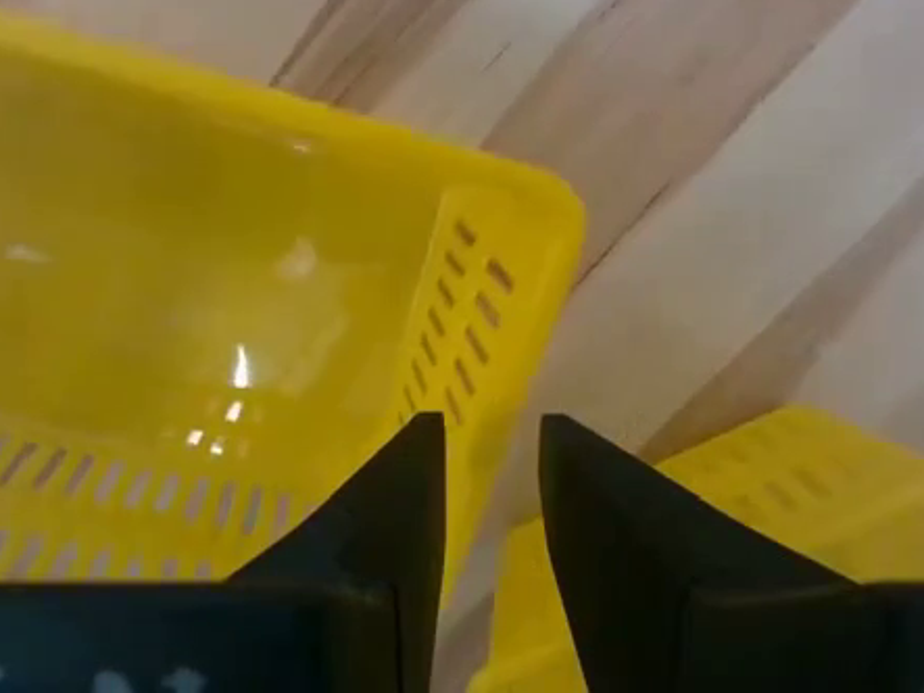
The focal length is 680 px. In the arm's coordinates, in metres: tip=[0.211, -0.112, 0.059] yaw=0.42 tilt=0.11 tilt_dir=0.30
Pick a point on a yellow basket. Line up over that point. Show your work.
Yellow basket: at (74, 255)
Where the gripper would land: (444, 301)
Gap right in the picture ≈ -0.091 m
Gap up in the picture ≈ 0.014 m
Picture right, in the arm's axes = (cos(yaw), sin(yaw)) = (cos(0.42), sin(0.42)) = (0.913, 0.408)
Picture up, in the arm's axes = (-sin(yaw), cos(yaw)) = (-0.408, 0.913)
Move = gap right × picture right + gap up × picture up = -0.091 × (0.913, 0.408) + 0.014 × (-0.408, 0.913) = (-0.089, -0.024) m
Goal = tip + move = (0.211, -0.112) + (-0.089, -0.024) = (0.122, -0.136) m
Length of the move = √((-0.089)² + (-0.024)²) = 0.092 m
Lined up before the move (within 0.02 m)? 0.092 ≥ 0.02, so no
